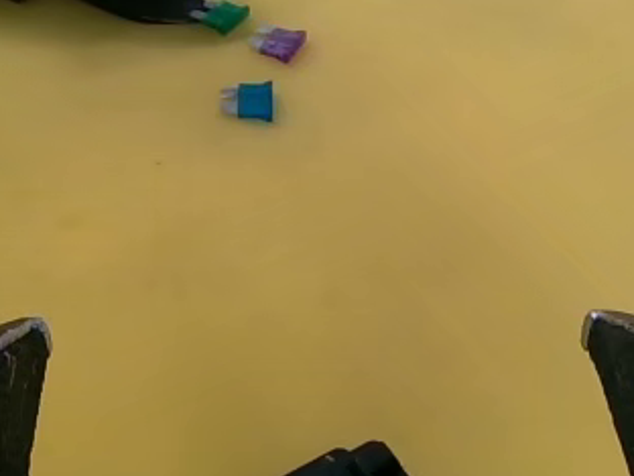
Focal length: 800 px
1. Which is farther from the spot the photo was taken from, pixel (370, 446) or pixel (173, 102)?
A. pixel (173, 102) B. pixel (370, 446)
A
2. Could you estimate how far pixel (179, 37) is from the camera?
A. 4cm B. 15cm C. 29cm D. 8cm
C
3. distance from camera to pixel (72, 23)?
A. 14cm B. 29cm C. 59cm
B
4. What depth would a depth sensor at the camera report for pixel (78, 11)?
A. 43cm B. 29cm
B
